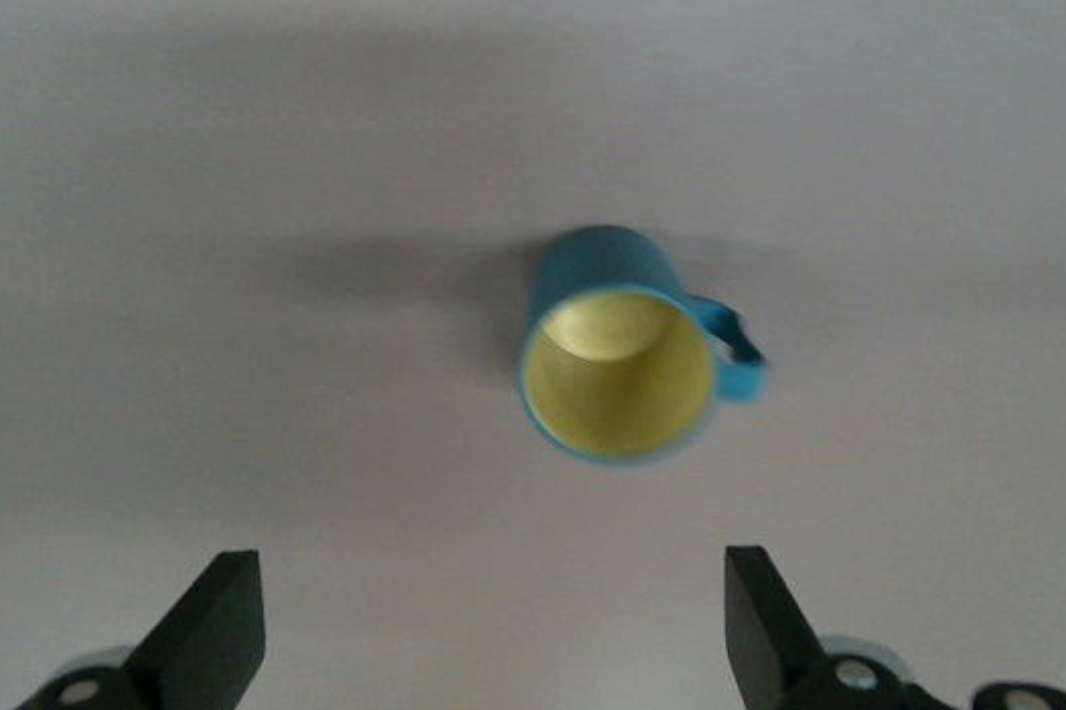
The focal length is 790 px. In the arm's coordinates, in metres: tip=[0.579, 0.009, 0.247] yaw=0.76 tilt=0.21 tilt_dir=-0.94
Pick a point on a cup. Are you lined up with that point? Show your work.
Cup: pixel (629, 360)
Going straight down, the gripper lands at: (532, 241)
Gap right in the picture ≈ 0.049 m
Gap up in the picture ≈ -0.060 m
Picture right, in the arm's axes = (cos(yaw), sin(yaw)) = (cos(0.76), sin(0.76)) = (0.725, 0.689)
Picture up, in the arm's axes = (-sin(yaw), cos(yaw)) = (-0.689, 0.725)
Move = gap right × picture right + gap up × picture up = 0.049 × (0.725, 0.689) + (-0.060) × (-0.689, 0.725) = (0.077, -0.010) m
Target = tip + move = (0.579, 0.009) + (0.077, -0.010) = (0.656, -0.001) m
Distance to move = √(0.077² + (-0.010)²) = 0.078 m
Lined up (within 0.02 m)? 0.078 ≥ 0.02, so no
